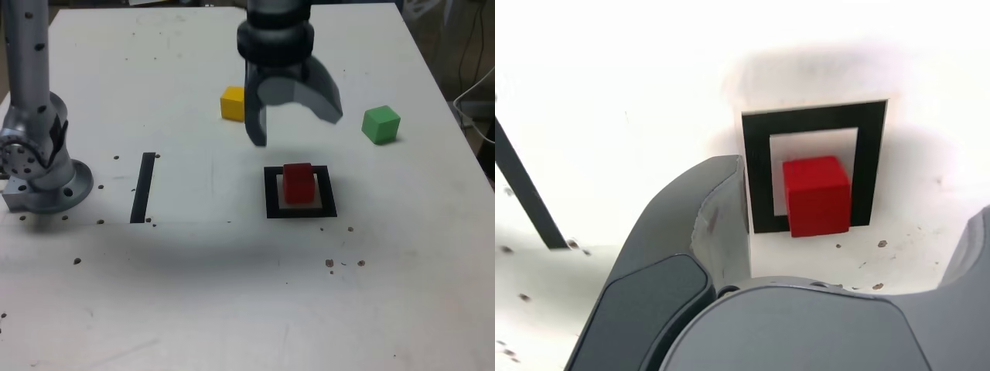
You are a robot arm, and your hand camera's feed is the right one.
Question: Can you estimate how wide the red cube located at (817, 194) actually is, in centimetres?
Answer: approximately 4.1 cm

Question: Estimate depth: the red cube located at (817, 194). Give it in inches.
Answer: approximately 7.6 in

